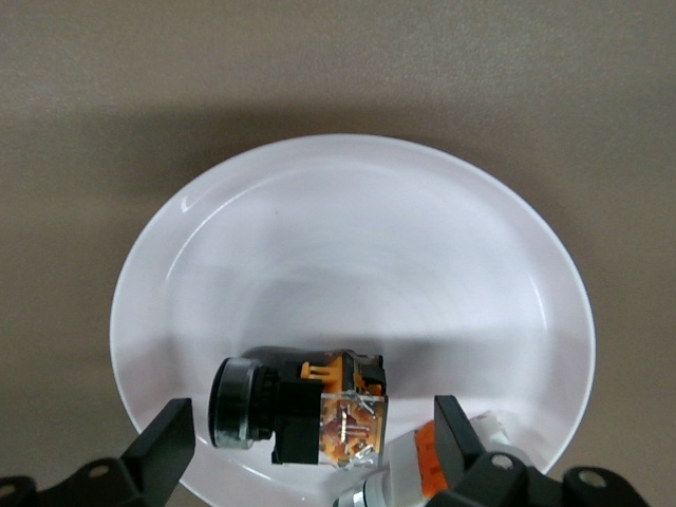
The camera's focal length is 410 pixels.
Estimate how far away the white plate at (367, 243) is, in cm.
15.2
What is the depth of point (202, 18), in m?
0.136
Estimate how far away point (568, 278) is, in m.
0.143
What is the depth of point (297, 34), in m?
0.135
